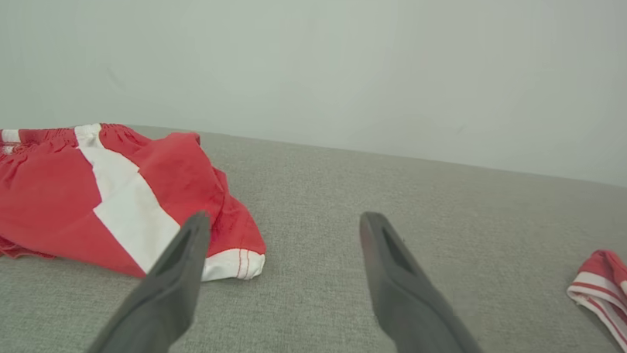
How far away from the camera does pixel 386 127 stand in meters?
0.65

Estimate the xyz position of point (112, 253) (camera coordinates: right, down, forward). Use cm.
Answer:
(-12.6, 4.9, 22.3)

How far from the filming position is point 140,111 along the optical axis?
62.3 cm

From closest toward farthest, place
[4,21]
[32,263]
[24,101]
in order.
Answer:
[32,263] → [4,21] → [24,101]

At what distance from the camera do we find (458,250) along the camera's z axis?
30.2cm

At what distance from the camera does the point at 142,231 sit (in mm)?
232

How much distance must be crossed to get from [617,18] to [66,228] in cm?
75.1

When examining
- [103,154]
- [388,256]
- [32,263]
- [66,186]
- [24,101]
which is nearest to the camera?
[388,256]

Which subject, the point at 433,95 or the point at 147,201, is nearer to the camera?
the point at 147,201

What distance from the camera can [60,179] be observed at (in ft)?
0.92

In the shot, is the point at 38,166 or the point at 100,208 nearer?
the point at 100,208

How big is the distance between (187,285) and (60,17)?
66.1 cm

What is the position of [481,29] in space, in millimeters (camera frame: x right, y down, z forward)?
(249, -217, 583)

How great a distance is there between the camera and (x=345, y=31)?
0.58 metres

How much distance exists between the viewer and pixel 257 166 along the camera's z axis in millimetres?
389

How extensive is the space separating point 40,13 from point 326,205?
56.9 centimetres

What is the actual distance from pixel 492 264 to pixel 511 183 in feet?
0.60

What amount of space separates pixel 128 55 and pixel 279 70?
24.5 centimetres

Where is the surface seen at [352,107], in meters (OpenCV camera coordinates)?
(0.063, -0.112, 0.629)

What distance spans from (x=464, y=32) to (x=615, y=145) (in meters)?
0.34

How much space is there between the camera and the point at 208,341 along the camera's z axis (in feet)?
0.67

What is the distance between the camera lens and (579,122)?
25.58 inches

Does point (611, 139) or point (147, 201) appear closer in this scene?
point (147, 201)
